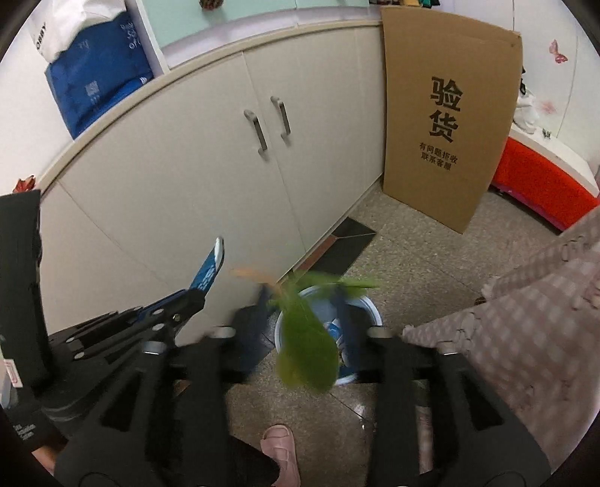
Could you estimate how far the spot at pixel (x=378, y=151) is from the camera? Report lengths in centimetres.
The camera is 87.3 cm from the spot at pixel (x=378, y=151).
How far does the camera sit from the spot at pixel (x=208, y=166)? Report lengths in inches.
15.6 in, roughly.
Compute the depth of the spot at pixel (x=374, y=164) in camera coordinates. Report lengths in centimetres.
It's roughly 89.8 cm from the lens.
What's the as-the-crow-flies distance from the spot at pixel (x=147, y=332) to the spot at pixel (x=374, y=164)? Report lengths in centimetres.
~95.2 cm
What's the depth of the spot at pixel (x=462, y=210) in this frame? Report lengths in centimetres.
Depth: 75.5 cm.
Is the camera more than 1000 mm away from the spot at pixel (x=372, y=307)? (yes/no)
No.
